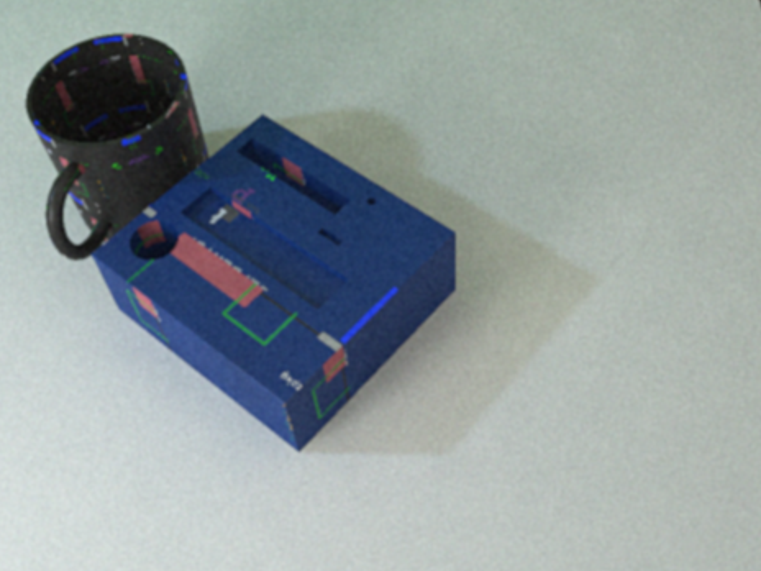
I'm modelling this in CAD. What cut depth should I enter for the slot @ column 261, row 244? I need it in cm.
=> about 0.6 centimeters
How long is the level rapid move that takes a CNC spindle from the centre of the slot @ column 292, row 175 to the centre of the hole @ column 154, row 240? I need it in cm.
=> about 8.9 centimeters
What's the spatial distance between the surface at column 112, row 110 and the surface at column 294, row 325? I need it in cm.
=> about 23.0 centimeters
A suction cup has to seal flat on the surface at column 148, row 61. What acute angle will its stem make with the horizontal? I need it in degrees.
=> about 1°
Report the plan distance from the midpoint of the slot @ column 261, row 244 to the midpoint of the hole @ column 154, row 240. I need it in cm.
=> about 6.3 centimeters
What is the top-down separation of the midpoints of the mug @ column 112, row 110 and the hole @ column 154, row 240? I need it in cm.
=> about 9.1 centimeters
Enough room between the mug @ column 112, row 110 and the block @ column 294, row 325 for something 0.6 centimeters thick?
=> yep
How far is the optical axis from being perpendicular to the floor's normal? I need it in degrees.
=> about 55°
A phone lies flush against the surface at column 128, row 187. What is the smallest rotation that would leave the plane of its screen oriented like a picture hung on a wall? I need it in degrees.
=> about 1°
